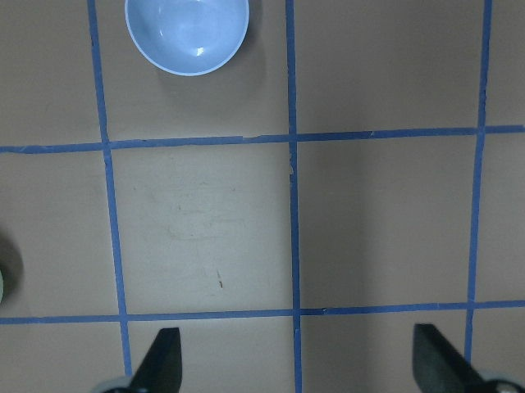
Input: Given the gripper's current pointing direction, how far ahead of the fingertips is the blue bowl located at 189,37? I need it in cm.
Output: 32.7 centimeters
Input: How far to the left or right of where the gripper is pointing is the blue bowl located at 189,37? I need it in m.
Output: 0.107 meters to the left
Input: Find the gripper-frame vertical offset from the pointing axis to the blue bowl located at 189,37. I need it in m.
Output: 0.217 meters up
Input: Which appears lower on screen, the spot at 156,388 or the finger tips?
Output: the spot at 156,388
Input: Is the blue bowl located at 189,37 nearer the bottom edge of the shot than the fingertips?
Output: no
